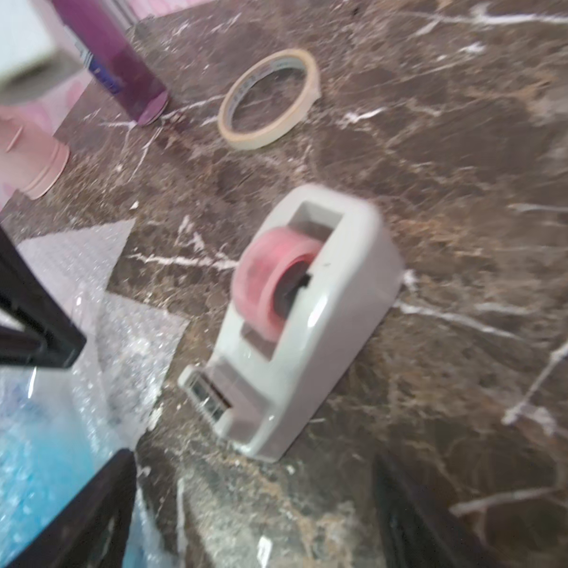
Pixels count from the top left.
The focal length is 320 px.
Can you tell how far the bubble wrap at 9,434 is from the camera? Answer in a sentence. I'd say 7.1 in.
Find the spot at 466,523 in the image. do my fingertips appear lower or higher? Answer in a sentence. The fingertips are higher in the image.
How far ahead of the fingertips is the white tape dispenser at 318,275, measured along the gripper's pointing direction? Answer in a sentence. I'd say 2.1 in.
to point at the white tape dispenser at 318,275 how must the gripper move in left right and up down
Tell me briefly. 1.0 in right and 1.3 in up, then it's aligned.
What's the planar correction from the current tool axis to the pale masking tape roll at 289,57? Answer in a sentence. The in-plane displacement from the gripper axis to the pale masking tape roll at 289,57 amounts to 1.2 in right and 5.0 in up.
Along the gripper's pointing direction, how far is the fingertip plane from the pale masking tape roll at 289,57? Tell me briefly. 10.2 in.
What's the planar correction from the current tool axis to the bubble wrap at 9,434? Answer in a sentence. The sideways and vertical offset from the gripper's axis to the bubble wrap at 9,434 is 5.4 in left and 2.5 in down.
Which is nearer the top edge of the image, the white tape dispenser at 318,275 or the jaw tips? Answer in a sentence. The white tape dispenser at 318,275 is nearer the top of the image than the jaw tips.
